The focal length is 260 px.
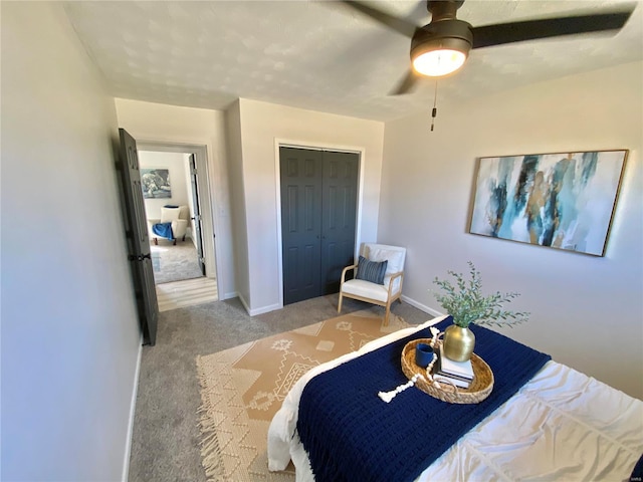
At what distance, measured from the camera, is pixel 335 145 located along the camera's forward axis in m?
3.30

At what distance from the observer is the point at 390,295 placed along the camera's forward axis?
9.64ft

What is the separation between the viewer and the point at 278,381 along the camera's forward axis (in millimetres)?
2109

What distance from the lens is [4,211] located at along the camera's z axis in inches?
25.5

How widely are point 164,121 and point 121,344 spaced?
2.33 meters

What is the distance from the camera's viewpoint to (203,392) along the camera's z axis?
200 cm

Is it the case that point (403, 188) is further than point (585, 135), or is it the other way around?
point (403, 188)

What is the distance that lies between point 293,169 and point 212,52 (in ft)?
5.00

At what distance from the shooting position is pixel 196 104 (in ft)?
9.37

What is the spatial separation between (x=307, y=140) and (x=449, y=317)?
2418mm

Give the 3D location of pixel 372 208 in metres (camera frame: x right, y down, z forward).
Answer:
(0.74, -0.48, 3.81)

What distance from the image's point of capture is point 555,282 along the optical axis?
2.18 meters

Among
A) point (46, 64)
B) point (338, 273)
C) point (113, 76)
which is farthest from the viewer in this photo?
point (338, 273)

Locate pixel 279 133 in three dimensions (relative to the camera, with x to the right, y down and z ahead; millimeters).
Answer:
(-470, -1218, 2928)

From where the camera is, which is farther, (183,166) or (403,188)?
(183,166)

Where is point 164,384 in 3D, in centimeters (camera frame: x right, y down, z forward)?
(-125, 114, 207)

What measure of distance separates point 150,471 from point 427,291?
2977 millimetres

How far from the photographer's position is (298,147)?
10.2 feet

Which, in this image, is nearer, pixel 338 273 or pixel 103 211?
pixel 103 211

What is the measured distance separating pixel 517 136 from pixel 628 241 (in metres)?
1.13

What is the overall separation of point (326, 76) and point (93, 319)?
2.22 m

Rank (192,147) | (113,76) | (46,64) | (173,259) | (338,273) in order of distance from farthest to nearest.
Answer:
(173,259), (338,273), (192,147), (113,76), (46,64)

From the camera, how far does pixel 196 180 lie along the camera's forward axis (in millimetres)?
4082
